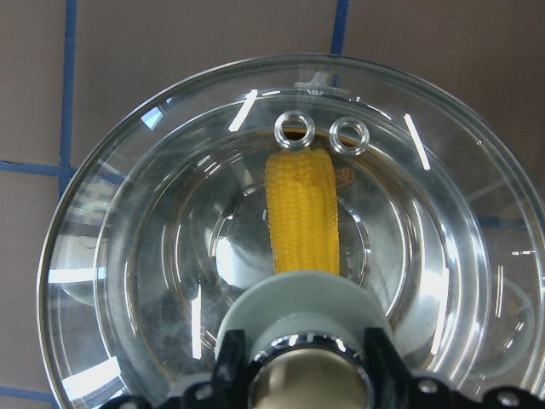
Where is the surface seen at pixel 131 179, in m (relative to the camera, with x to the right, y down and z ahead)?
(-0.082, -0.013, 0.222)

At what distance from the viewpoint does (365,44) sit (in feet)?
1.125

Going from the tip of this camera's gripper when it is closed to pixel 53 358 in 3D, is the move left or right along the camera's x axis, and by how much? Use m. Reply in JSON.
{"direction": "left", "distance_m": 0.119}

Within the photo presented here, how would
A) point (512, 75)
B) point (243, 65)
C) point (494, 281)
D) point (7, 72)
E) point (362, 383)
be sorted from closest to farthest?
point (362, 383), point (243, 65), point (494, 281), point (512, 75), point (7, 72)

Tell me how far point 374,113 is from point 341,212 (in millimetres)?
114

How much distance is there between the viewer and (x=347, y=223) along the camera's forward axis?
0.322 metres

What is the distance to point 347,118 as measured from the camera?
0.727 feet

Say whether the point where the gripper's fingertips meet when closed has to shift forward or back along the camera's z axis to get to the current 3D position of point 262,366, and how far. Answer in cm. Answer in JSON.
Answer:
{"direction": "back", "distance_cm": 3.0}

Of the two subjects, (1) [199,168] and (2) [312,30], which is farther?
(2) [312,30]

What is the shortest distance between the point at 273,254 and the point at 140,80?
20.4cm

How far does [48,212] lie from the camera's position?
14.93 inches

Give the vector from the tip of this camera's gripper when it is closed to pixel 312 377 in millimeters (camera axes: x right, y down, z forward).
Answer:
(0, -4, -34)

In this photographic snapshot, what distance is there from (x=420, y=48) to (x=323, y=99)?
0.176m

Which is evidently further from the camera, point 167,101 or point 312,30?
point 312,30

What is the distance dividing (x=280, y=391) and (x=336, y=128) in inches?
5.75

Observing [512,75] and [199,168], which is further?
[512,75]

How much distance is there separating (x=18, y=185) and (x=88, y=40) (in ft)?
0.505

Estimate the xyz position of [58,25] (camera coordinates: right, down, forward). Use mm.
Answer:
(-199, -160, 355)

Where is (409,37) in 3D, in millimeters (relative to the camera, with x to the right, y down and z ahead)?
(114, -143, 340)

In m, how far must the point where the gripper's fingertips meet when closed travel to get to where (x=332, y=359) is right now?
0.034

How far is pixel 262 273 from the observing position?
0.317 m

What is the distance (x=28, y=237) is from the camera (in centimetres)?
38.4

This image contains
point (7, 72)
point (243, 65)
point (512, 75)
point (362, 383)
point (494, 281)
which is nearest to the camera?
point (362, 383)

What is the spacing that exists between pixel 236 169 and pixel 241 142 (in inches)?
1.35

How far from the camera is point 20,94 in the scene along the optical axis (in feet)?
1.199

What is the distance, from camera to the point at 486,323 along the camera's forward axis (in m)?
0.244

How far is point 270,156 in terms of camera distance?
27.3cm
